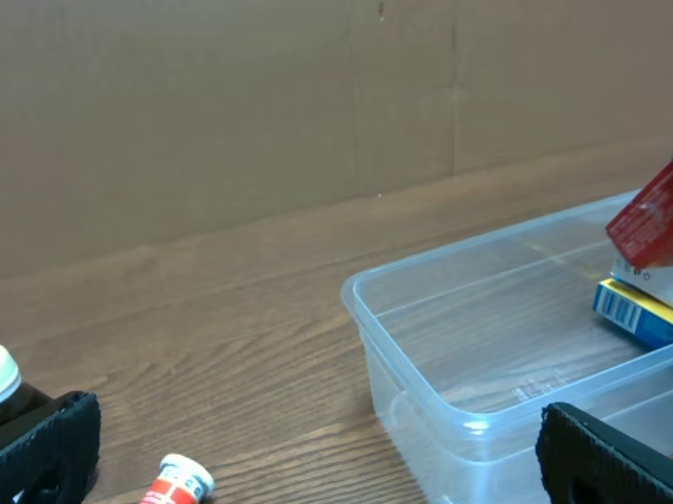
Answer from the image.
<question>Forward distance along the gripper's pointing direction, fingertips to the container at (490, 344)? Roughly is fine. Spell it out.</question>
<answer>Twenty-two centimetres.</answer>
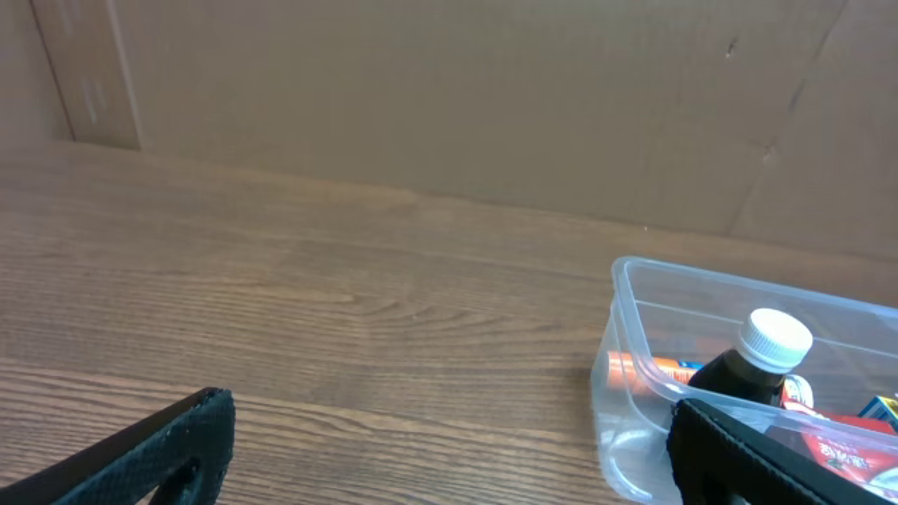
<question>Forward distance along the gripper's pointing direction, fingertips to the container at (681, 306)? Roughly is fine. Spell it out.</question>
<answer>Twenty centimetres.</answer>
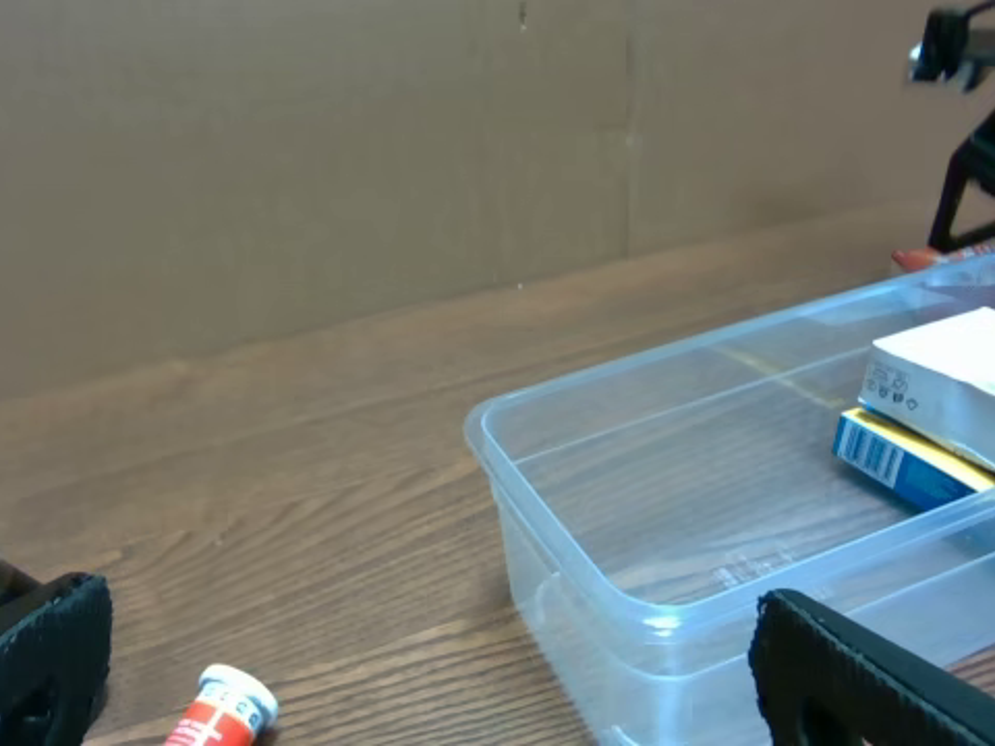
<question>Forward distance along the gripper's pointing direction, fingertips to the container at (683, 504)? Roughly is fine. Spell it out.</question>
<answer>Twenty-two centimetres.</answer>
